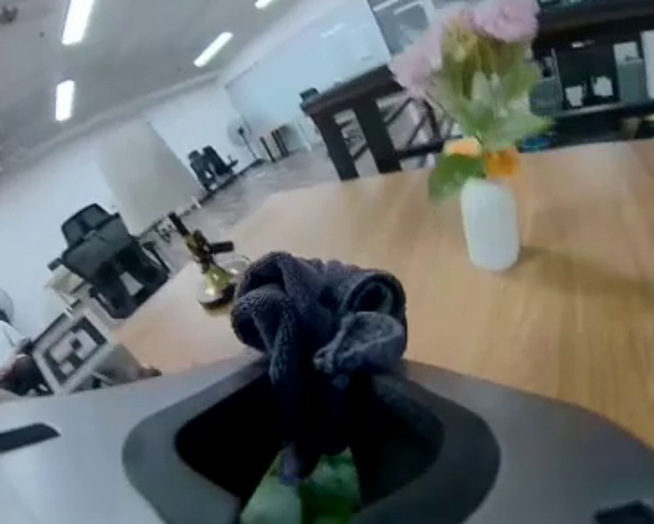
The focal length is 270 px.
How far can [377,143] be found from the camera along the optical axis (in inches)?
27.73

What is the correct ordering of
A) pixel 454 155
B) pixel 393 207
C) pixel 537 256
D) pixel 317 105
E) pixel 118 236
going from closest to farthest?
1. pixel 454 155
2. pixel 537 256
3. pixel 393 207
4. pixel 317 105
5. pixel 118 236

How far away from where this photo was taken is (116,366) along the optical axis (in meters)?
0.174

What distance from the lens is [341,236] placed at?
0.534 meters

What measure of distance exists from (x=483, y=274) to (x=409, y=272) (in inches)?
3.91

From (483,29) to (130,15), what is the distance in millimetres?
4878

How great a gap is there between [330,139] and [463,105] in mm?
611

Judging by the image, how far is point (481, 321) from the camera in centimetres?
27.1

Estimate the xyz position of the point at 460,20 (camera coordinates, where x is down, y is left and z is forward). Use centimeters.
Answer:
(-19.3, -11.3, 15.9)

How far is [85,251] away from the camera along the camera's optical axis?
4.570 feet

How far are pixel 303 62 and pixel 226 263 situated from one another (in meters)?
5.280

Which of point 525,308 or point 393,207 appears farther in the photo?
point 393,207

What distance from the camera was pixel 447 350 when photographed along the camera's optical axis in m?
0.266

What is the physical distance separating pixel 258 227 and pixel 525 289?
67.0cm

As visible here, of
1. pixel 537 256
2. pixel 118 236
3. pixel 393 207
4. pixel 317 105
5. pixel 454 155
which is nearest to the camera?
pixel 454 155

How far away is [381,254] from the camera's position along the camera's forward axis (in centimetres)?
43.6

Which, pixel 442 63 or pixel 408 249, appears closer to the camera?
pixel 442 63

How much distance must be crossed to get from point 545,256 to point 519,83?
0.684ft

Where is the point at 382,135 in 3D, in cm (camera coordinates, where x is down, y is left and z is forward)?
(-34.3, -15.7, 69.0)

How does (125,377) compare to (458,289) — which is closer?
(125,377)

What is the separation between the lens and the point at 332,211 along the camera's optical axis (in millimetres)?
647

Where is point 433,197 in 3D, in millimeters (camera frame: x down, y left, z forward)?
(-55, -93, 224)

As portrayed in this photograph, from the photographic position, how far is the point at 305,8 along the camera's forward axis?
356.3 cm
